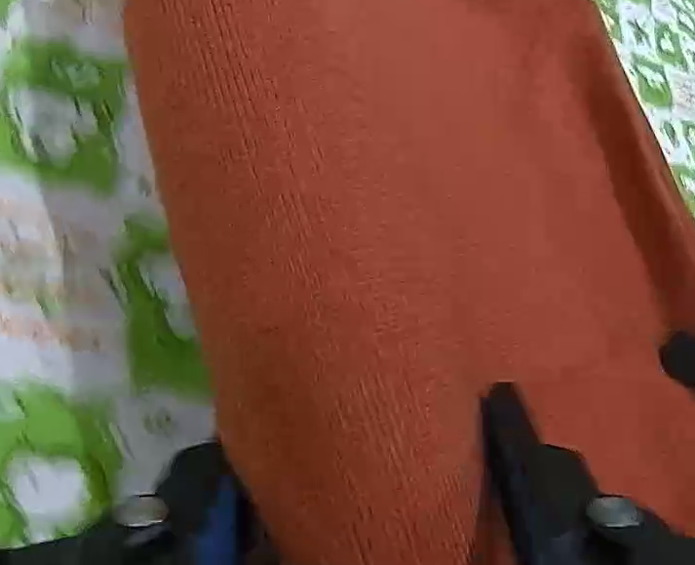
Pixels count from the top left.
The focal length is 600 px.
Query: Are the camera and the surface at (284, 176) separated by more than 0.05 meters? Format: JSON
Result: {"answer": true}
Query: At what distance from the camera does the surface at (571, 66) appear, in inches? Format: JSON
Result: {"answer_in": 9.2}
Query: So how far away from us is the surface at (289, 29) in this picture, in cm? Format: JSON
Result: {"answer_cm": 11.0}
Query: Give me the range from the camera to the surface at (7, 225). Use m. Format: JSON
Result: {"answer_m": 0.122}
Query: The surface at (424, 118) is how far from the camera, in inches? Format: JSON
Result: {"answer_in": 6.5}
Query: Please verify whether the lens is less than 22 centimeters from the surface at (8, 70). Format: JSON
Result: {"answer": true}
